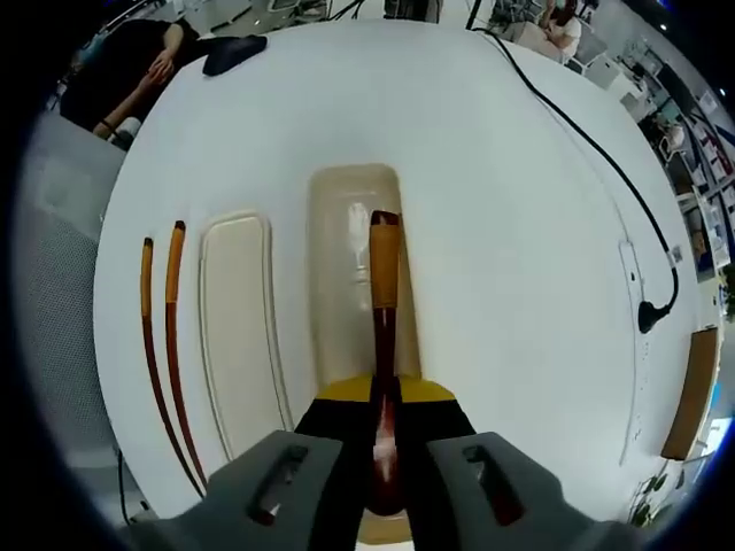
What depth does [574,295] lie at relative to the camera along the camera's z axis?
0.14 meters

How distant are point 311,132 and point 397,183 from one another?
8.2cm

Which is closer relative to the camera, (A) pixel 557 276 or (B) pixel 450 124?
(A) pixel 557 276

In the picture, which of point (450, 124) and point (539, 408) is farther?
point (450, 124)

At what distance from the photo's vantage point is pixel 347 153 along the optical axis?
6.23 inches

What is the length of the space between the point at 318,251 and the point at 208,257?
7.8 cm

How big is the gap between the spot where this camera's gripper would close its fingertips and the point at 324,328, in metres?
0.05

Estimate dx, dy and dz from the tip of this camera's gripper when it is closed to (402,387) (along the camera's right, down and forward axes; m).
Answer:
(-0.002, -0.004, -0.033)

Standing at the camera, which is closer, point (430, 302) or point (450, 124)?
point (430, 302)

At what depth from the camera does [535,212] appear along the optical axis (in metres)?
0.16

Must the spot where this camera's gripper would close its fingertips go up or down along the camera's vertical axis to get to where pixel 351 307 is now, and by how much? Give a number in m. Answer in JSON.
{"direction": "up", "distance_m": 0.035}

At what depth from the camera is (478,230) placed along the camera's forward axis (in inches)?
5.92

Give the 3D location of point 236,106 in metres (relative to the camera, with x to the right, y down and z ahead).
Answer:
(-0.143, -0.161, 0.170)

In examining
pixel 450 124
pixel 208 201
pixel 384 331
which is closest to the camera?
pixel 384 331

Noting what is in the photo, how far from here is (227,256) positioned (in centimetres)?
13.3

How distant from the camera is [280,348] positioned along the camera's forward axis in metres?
0.12

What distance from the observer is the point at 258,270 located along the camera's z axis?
133mm

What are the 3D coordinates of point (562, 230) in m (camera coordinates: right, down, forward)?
(0.151, -0.031, 0.158)

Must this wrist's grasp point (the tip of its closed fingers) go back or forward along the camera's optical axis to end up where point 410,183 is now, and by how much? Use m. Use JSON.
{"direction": "forward", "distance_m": 0.027}

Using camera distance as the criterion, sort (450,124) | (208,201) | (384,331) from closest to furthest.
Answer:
(384,331) → (208,201) → (450,124)

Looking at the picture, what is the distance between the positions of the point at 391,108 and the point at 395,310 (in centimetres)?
16.5

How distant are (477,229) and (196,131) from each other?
0.27 m

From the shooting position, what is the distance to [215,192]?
5.70 inches

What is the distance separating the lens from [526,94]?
20.9 cm

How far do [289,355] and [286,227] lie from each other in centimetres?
7.6

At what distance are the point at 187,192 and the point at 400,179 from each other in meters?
0.17

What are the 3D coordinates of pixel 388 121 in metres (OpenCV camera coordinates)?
(0.007, -0.118, 0.170)
